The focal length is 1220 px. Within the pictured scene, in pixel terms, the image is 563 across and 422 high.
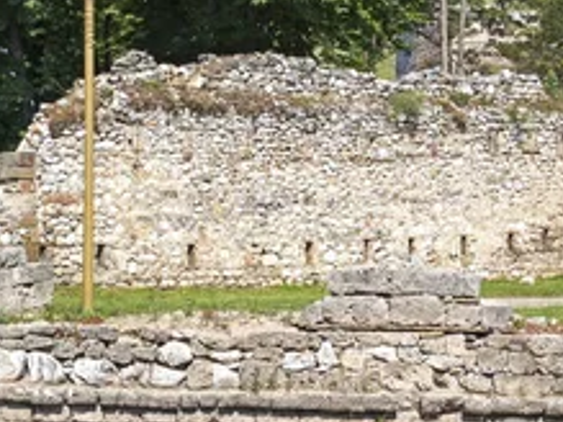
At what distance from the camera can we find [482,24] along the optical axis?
179 ft

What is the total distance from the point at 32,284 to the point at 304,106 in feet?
32.4

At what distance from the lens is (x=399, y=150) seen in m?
23.2

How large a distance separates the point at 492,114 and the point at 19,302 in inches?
543

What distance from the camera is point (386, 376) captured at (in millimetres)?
12688

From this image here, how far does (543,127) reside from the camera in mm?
24964

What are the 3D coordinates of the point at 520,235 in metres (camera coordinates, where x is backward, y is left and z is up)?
(-24.49, -4.62, -0.50)

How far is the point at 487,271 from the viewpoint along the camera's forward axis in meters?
24.3

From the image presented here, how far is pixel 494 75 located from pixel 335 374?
14183 mm

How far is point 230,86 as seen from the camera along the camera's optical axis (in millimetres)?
21830

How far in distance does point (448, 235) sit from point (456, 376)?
1118 cm

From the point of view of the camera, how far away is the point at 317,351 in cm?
1260

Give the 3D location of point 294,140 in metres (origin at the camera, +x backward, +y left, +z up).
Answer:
(-22.06, -0.21, 1.25)

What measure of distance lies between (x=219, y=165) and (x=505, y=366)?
9.54 meters

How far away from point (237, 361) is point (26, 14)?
15538 millimetres

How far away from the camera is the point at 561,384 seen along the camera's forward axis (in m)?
12.4

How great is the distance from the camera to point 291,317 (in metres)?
13.2

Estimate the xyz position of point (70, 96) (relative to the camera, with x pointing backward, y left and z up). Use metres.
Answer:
(-20.12, 3.49, 1.89)
